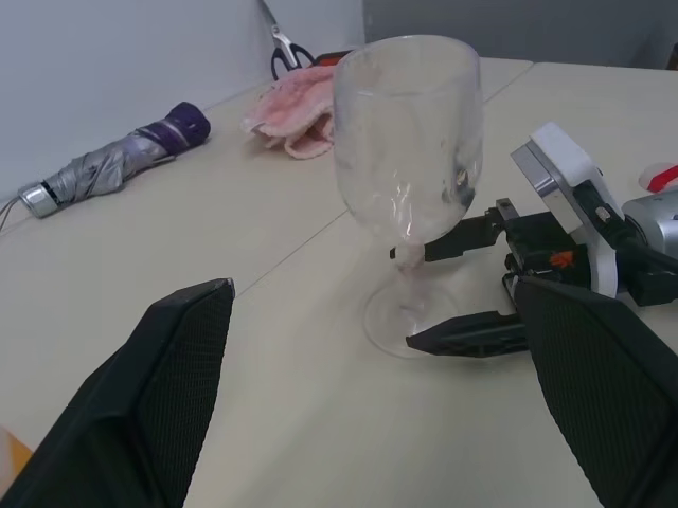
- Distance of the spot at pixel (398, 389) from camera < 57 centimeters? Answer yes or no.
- Yes.
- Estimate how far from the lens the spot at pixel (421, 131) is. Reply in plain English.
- I'd estimate 17.0 centimeters.
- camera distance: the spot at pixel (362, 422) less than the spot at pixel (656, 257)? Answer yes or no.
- No.
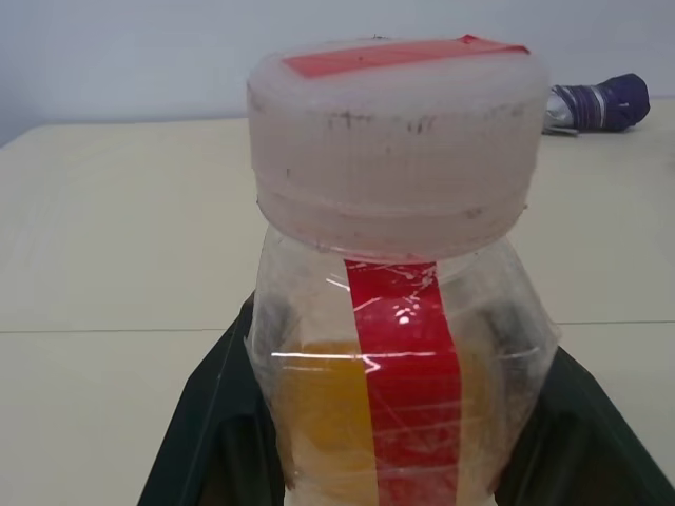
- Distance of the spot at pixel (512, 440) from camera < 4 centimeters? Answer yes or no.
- No.
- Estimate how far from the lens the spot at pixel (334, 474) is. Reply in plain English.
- I'd estimate 6.5 centimeters.
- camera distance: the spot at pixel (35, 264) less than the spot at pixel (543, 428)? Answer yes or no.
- No.
